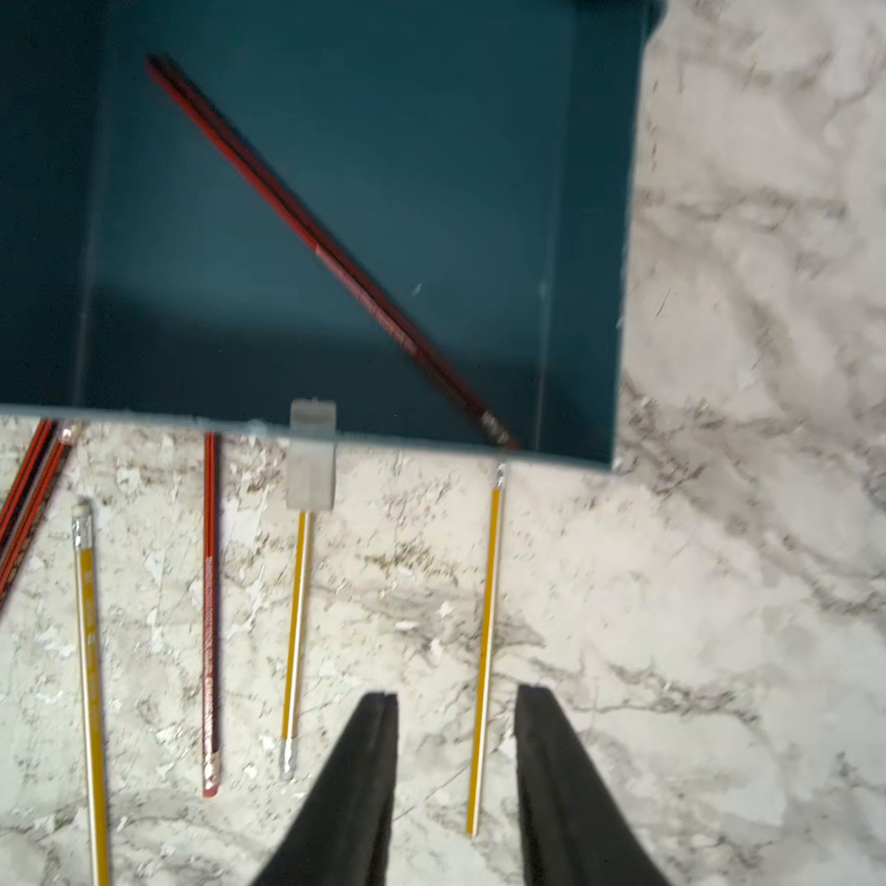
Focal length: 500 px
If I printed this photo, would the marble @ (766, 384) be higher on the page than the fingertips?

Yes.

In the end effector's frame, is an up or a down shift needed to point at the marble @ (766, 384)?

Down.

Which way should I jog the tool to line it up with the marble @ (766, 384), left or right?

Right.

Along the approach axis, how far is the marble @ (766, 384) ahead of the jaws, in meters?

0.234 metres.

